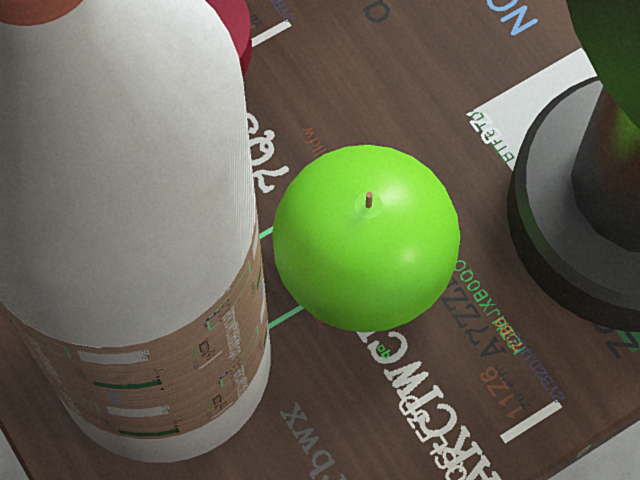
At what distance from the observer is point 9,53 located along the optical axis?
1.060 feet

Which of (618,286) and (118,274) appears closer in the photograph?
(118,274)

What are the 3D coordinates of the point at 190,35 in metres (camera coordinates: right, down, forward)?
(-0.032, -0.051, 0.359)

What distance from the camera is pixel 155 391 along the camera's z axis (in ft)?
1.583

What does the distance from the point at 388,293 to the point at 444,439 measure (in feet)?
0.240

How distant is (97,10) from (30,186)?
0.049 meters

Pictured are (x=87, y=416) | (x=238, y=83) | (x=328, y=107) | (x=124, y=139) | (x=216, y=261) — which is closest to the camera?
(x=124, y=139)

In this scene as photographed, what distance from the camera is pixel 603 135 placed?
52.4cm

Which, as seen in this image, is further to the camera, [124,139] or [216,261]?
[216,261]

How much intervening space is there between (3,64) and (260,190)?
0.299m

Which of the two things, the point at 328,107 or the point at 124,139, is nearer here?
the point at 124,139

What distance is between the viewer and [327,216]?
0.545m

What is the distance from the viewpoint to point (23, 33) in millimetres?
316

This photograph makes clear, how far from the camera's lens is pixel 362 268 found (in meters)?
0.541

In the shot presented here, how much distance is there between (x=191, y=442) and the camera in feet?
1.826

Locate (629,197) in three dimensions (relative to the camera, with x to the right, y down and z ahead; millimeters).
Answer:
(114, -16, 535)

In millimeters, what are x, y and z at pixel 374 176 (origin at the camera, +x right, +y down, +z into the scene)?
(21, -24, 550)

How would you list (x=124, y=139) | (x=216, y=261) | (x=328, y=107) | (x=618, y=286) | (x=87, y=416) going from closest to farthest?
1. (x=124, y=139)
2. (x=216, y=261)
3. (x=87, y=416)
4. (x=618, y=286)
5. (x=328, y=107)

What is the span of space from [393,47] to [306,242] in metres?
0.136

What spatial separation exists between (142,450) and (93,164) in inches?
9.30

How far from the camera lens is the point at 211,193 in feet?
1.221

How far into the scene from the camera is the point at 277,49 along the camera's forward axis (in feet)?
2.118

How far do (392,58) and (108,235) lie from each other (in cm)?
30.8
